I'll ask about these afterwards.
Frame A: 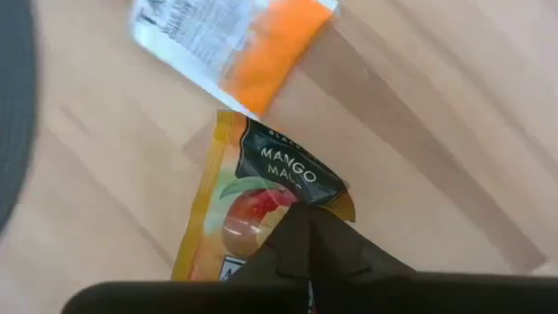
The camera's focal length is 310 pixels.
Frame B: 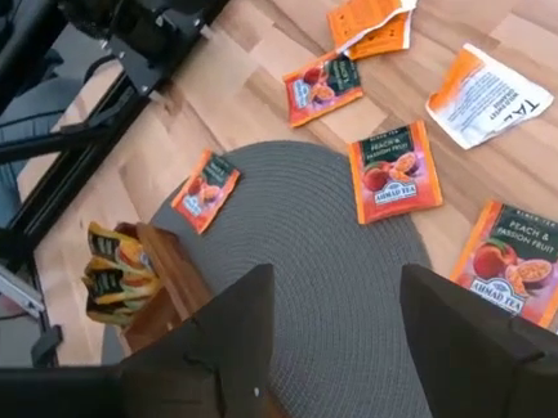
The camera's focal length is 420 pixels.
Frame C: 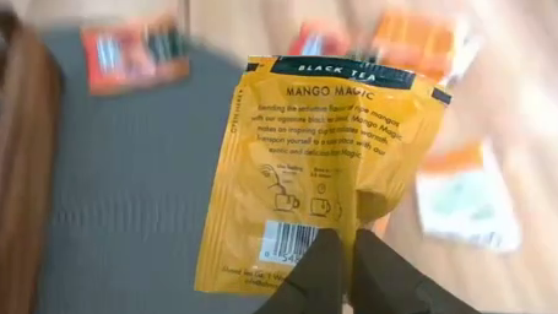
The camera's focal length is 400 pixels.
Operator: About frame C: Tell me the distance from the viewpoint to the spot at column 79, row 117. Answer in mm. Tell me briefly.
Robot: It's 303 millimeters away.
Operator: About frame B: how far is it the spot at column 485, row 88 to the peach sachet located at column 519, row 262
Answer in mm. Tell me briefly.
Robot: That's roughly 132 millimeters.
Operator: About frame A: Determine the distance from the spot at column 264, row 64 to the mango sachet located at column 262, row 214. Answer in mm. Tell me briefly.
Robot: 69 millimeters
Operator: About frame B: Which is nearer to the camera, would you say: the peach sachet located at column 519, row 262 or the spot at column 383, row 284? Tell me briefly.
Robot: the peach sachet located at column 519, row 262
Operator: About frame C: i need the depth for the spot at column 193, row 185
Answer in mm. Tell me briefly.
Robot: The depth is 275 millimeters.
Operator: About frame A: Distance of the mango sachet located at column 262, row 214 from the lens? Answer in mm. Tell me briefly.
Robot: Close to 109 millimeters.
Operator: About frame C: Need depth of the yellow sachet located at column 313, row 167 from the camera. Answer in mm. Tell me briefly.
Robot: 112 millimeters, roughly.
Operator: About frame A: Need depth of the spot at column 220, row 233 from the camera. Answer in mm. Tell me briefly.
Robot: I'd say 107 millimeters.
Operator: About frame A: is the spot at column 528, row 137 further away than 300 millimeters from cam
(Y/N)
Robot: N.
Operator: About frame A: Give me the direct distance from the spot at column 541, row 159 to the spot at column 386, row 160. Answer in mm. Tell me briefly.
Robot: My estimate is 64 millimeters.
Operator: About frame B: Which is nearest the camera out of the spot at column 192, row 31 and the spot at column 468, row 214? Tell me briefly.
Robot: Pretty sure it's the spot at column 468, row 214.
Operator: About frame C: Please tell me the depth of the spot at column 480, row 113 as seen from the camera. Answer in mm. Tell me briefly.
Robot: I'd estimate 315 millimeters.
